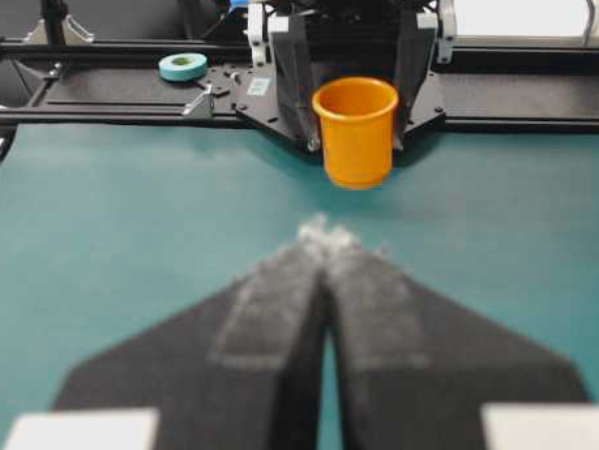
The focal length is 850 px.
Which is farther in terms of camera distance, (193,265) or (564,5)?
(564,5)

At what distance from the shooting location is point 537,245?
1.581 feet

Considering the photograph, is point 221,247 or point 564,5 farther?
point 564,5

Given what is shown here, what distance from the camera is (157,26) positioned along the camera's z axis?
3.457 ft

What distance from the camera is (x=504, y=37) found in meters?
0.706

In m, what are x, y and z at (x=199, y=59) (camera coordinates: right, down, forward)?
(-0.075, -0.124, 0.638)

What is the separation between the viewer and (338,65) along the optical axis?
1.694 ft

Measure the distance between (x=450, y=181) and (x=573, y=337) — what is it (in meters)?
0.148

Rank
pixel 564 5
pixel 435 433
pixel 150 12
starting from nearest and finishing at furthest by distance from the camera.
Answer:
pixel 435 433, pixel 564 5, pixel 150 12

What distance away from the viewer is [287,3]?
1.585ft

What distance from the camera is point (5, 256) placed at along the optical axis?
48.8 centimetres

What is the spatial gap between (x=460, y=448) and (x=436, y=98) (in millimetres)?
534

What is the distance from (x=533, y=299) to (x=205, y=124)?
0.261 metres

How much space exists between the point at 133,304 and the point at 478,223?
20.4cm

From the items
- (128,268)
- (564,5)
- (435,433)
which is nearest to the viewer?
(435,433)

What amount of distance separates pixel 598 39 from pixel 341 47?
0.317m

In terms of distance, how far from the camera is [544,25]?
2.400 ft

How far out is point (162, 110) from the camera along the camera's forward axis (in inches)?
23.68

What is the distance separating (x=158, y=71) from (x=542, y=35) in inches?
12.61

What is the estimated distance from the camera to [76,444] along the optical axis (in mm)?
74

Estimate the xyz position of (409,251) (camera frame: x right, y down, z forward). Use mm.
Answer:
(62, 15, 481)

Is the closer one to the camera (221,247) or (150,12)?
(221,247)

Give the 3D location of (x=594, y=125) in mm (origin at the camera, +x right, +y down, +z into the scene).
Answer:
(202, -68, 573)
